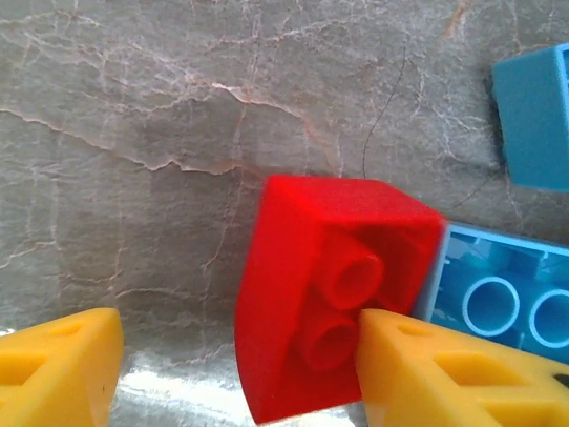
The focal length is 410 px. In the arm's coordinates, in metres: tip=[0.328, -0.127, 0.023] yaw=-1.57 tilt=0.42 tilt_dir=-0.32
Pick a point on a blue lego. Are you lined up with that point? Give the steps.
Blue lego: pixel (532, 82)
Spot straight below the gripper: (235, 323)
Error right in the picture ≈ 0.066 m
Error up in the picture ≈ 0.055 m
Picture right, in the arm's axes = (cos(yaw), sin(yaw)) = (cos(-1.57), sin(-1.57)) = (0.001, -1.000)
Picture up, in the arm's axes = (-sin(yaw), cos(yaw)) = (1.000, 0.001)
Move = error right × picture right + error up × picture up = 0.066 × (0.001, -1.000) + 0.055 × (1.000, 0.001) = (0.055, -0.066) m
New position = tip + move = (0.328, -0.127) + (0.055, -0.066) = (0.383, -0.193) m
Distance to move = √(0.055² + (-0.066)²) = 0.086 m
Lined up (within 0.02 m)? 0.086 ≥ 0.02, so no
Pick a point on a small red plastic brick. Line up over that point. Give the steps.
Small red plastic brick: pixel (340, 247)
Spot straight below the gripper: (235, 323)
Error right in the picture ≈ 0.017 m
Error up in the picture ≈ 0.022 m
Picture right, in the arm's axes = (cos(yaw), sin(yaw)) = (cos(-1.57), sin(-1.57)) = (0.001, -1.000)
Picture up, in the arm's axes = (-sin(yaw), cos(yaw)) = (1.000, 0.001)
Move = error right × picture right + error up × picture up = 0.017 × (0.001, -1.000) + 0.022 × (1.000, 0.001) = (0.022, -0.017) m
New position = tip + move = (0.328, -0.127) + (0.022, -0.017) = (0.350, -0.144) m
Distance to move = √(0.022² + (-0.017)²) = 0.028 m
Lined up already (within 0.02 m)? 0.028 ≥ 0.02, so no
